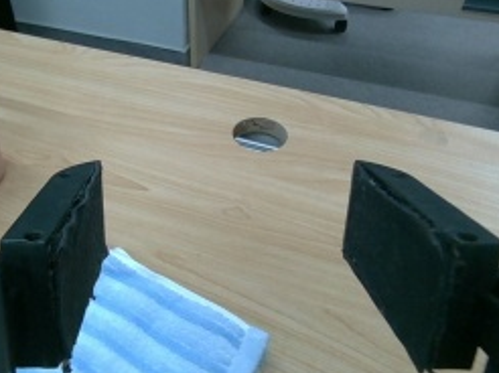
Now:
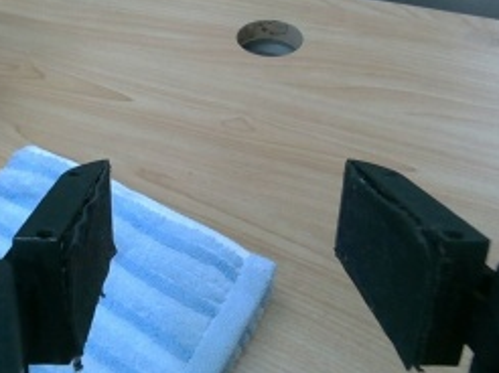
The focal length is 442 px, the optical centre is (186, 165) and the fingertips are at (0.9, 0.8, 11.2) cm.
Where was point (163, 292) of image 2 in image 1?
[183, 357]
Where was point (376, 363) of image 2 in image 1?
out of view
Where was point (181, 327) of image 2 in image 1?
out of view
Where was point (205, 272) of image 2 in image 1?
[216, 341]
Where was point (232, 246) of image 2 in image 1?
[236, 320]
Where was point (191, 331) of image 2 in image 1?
out of view
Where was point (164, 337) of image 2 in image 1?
out of view
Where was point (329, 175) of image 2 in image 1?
[311, 257]
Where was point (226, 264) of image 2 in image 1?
[231, 335]
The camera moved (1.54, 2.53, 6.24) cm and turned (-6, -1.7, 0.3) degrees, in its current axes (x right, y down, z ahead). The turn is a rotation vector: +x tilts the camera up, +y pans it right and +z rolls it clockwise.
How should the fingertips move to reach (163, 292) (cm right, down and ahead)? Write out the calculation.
Match in image 1: (183, 357)
Lens distortion: small
Without the rotation = (183, 357) rotated by (6, 1.7, -0.3) degrees = (197, 304)
Parallax in x = 197 - 163 = 34 px
Pixels from centre = 197 - 186 = 11 px
Depth = (focal length × move right - pixels from centre × move ahead) / parallax = (442 × 1.54 - 11 × 6.24) / 34 = (680.68 - 68.64) / 34 = 612.04 / 34 = 18.0 cm
Right of the camera = (x - centre x) × depth / focal length = (163 - 186) × 18.0 / 442 = -0.9 cm
Down from the camera = (y - centre y) × depth / focal length = (292 - 165) × 18.0 / 442 = 5.2 cm
From the fingertips = (right, down, depth) - fingertips = (-0.9, 5.2, 18.0) - (0.9, 0.8, 11.2) = (-1.8, 4.4, 6.8) cm
Would the fingertips close on that exact spot? no
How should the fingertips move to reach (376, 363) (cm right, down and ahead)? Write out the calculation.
Match in image 1: out of view, so can't triangulate
Depth ≈ 17.3 cm
Right of the camera ≈ 7.5 cm
Down from the camera ≈ 7.9 cm
From the fingertips = (right, down, depth) - fingertips = (7.5, 7.9, 17.3) - (0.9, 0.8, 11.2) = (6.6, 7.1, 6.1) cm
Would the fingertips close on that exact spot? no
